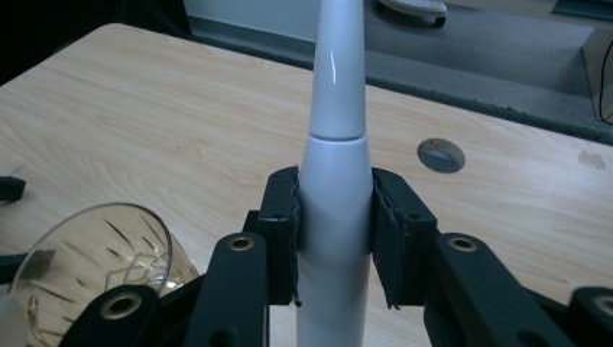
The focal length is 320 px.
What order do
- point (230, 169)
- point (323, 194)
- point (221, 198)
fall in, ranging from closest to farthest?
point (323, 194), point (221, 198), point (230, 169)

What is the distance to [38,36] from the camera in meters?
1.252

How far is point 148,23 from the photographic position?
4.349ft

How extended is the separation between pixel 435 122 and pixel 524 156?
9.6cm

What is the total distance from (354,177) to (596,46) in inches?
73.45

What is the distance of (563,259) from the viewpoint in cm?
26.1

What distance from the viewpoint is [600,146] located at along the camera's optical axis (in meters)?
0.334

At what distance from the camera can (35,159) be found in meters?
0.333

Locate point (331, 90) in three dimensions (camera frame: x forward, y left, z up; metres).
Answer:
(0.080, -0.007, 0.021)

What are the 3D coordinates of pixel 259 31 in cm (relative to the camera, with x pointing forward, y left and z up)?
(149.2, 22.1, 67.7)

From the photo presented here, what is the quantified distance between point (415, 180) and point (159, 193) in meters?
0.251

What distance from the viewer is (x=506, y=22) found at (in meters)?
1.596

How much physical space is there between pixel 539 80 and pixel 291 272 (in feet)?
5.335

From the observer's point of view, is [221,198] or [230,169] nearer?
[221,198]

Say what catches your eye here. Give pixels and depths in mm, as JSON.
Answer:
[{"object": "toothbrush", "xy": [333, 174], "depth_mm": 85}]

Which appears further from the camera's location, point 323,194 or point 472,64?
point 472,64

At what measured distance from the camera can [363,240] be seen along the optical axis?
93 millimetres

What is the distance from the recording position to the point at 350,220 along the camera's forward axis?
0.089 meters
